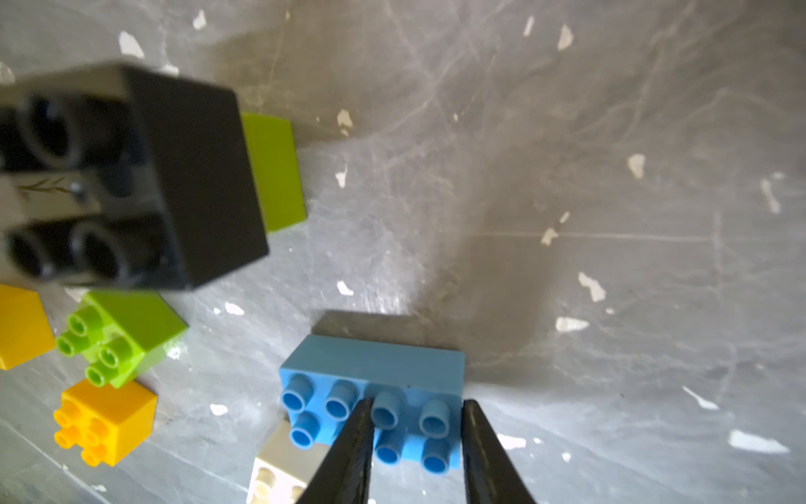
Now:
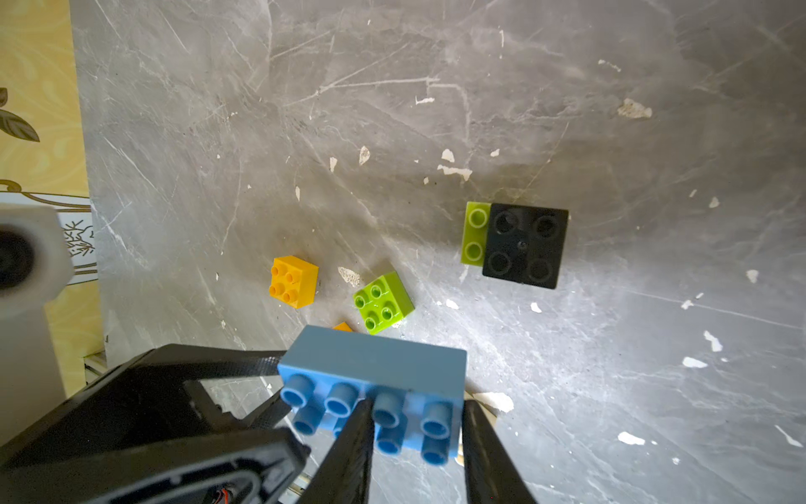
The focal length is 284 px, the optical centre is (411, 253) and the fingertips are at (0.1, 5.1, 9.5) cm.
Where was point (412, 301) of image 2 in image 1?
[183, 317]
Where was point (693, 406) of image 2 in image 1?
[577, 384]
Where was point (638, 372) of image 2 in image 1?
[500, 353]
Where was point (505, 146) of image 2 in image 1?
[210, 3]
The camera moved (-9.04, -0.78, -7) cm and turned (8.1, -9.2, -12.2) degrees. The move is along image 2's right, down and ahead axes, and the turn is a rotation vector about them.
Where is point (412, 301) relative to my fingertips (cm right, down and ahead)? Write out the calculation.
Match in image 1: (183, 317)
Lens distortion: small
With the camera's turn undone = (183, 317) rotated by (-8.1, 9.2, 12.2) degrees = (233, 309)
Parallax in x = 233 − 412 = -179 px
Pixels from centre = 233 − 411 = -178 px
Depth = (focal length × move right − pixels from centre × move ahead) / parallax = (284 × (-9.04) − (-178) × (-7)) / (-179) = (-2567.36 − 1246) / (-179) = -3813.36 / (-179) = 21.3 cm
Right of the camera ≈ 0.1 cm
Down from the camera ≈ 3.4 cm
Offset = (right, down, depth) − fingertips = (0.1, 3.4, 21.3) − (0.1, 5.1, 9.5) = (0.0, -1.7, 11.8) cm
Between the fingers? no
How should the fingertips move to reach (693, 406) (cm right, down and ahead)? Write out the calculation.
Match in image 1: (577, 384)
Lens distortion: small
With the camera's turn undone = (577, 384) rotated by (-8.1, 9.2, 12.2) degrees = (621, 502)
Parallax in y = 502 − 406 = 96 px
Pixels from centre = 502 − 253 = 249 px
Depth = (focal length × move down − pixels from centre × move ahead) / parallax = (284 × (-0.78) − 249 × (-7)) / 96 = (-221.52 − (-1743)) / 96 = 1521.48 / 96 = 15.8 cm
Right of the camera ≈ 15.7 cm
Down from the camera ≈ 8.0 cm
Offset = (right, down, depth) − fingertips = (15.7, 8.0, 15.8) − (0.1, 5.1, 9.5) = (15.6, 2.9, 6.3) cm
Between the fingers? no
